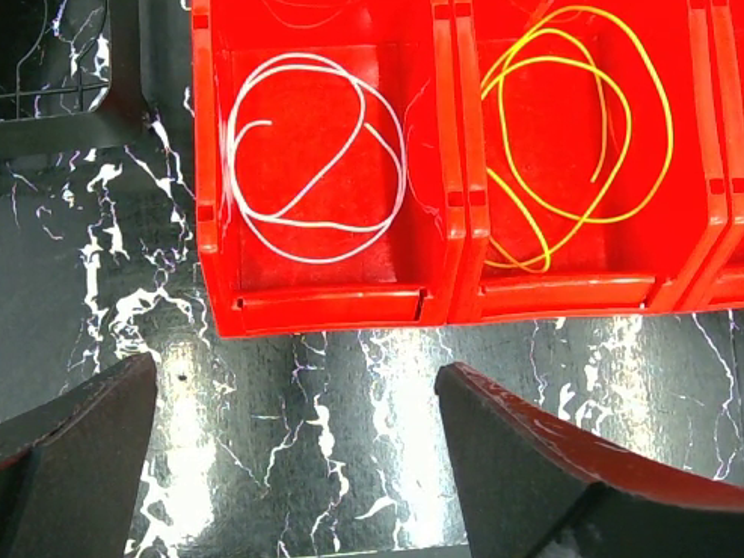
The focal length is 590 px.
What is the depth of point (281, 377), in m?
0.336
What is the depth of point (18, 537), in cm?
7.4
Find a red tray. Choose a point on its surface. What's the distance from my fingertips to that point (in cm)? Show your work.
Where the fingertips would meet: pixel (301, 374), depth: about 14.9 cm
Red tray: pixel (636, 266), depth: about 32.0 cm
Forward = object depth - fingertip depth = 32.0 - 14.9 = 17.1 cm
Right of the fingertips: about 18.1 cm
Down from the fingertips: about -3.7 cm
Straight-line distance = sqrt(forward^2 + right^2 + down^2) = sqrt(17.1^2 + 18.1^2 + (-3.7)^2) = 25.2 cm
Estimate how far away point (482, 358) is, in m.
0.339
